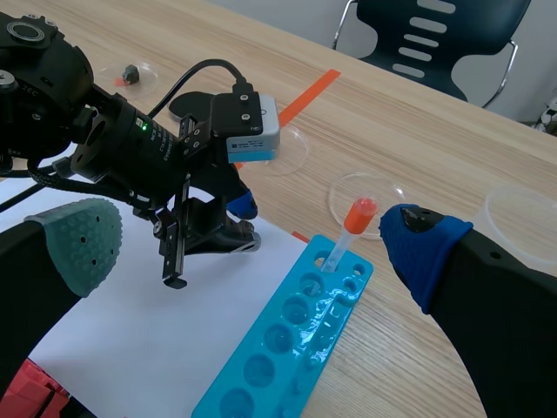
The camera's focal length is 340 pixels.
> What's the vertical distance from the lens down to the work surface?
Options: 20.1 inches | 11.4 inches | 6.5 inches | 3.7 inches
11.4 inches
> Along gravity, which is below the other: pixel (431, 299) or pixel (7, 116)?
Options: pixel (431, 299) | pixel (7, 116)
pixel (7, 116)
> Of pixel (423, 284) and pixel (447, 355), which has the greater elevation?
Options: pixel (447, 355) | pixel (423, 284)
pixel (423, 284)
